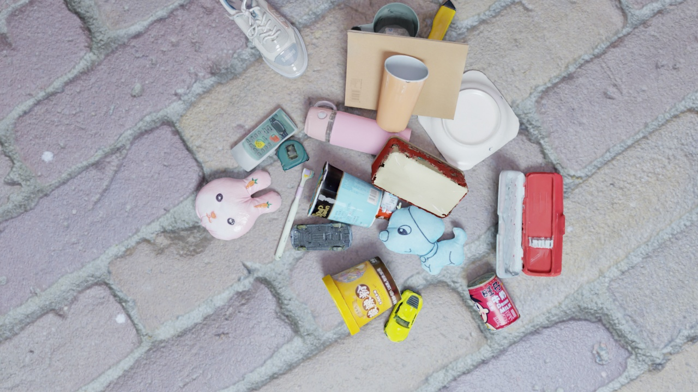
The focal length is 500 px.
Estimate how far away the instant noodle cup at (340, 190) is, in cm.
94.1
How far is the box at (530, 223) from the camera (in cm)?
94.6
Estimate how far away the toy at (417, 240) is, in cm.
95.7
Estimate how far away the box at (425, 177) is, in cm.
91.0
